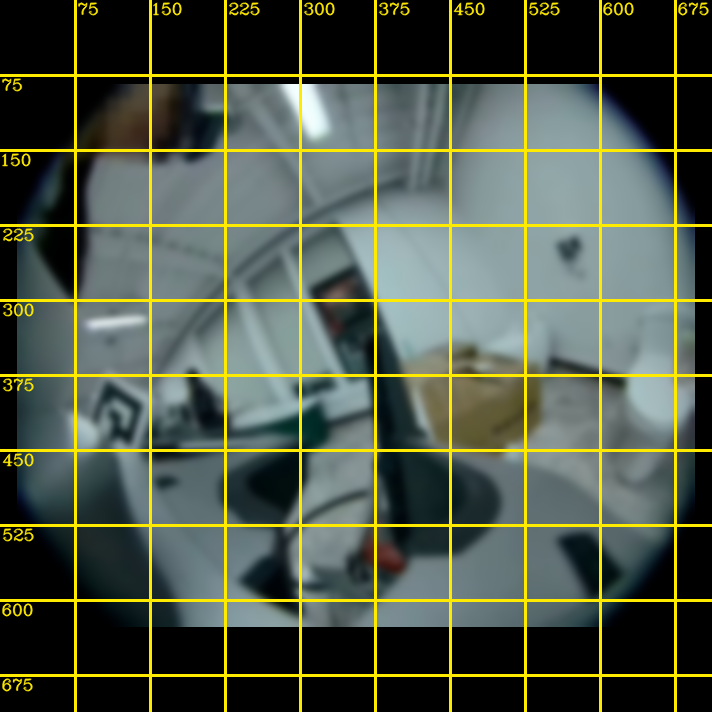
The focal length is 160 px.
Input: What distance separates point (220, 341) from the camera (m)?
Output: 2.33m
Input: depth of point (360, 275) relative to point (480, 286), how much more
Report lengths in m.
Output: 0.49m
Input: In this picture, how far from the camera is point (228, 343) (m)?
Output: 2.31m
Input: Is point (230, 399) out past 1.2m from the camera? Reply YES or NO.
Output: YES
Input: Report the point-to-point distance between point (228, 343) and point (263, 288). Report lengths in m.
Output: 1.16m
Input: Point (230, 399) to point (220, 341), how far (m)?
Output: 1.10m
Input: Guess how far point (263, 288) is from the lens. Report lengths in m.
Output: 2.09m
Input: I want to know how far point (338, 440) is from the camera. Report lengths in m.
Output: 1.70m
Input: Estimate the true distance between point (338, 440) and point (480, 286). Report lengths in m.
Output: 2.42m
